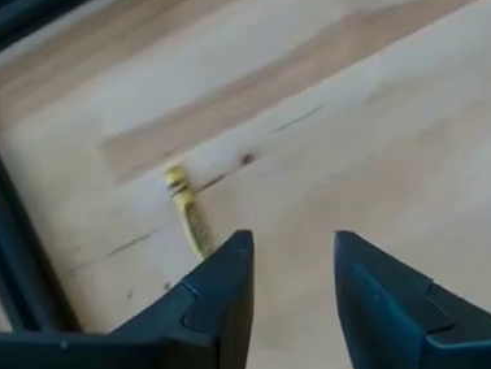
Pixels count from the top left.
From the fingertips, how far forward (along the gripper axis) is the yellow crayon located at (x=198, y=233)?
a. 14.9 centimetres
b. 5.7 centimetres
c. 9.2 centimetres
c
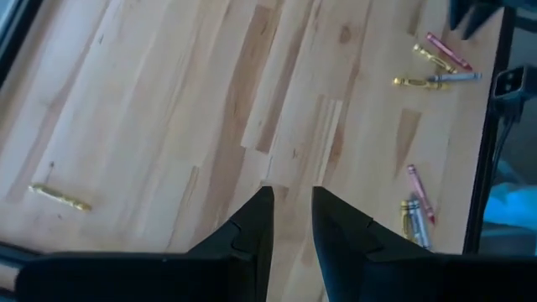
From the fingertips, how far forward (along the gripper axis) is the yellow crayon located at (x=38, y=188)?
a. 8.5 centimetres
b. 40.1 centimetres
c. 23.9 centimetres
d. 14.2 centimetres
c
